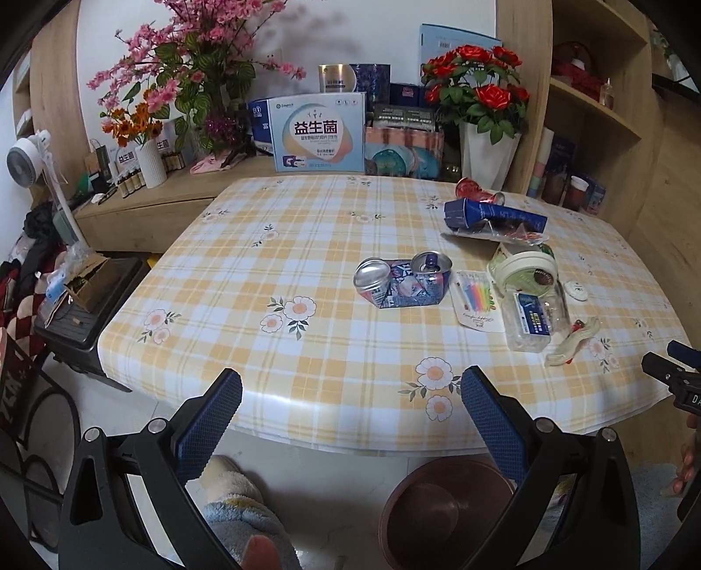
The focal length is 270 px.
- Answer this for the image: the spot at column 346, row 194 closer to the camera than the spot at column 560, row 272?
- No.
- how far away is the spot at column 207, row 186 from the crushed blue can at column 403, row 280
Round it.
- 0.74 m.
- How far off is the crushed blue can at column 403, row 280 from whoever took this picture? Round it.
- 0.34 m.
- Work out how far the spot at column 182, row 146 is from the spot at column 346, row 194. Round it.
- 0.81 m.
